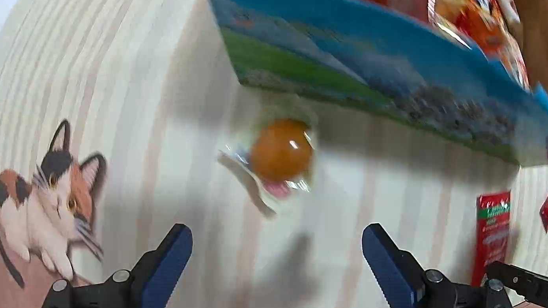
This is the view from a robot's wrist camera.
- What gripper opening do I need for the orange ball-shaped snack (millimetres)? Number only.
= 40
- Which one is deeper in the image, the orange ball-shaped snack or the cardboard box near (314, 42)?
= orange ball-shaped snack
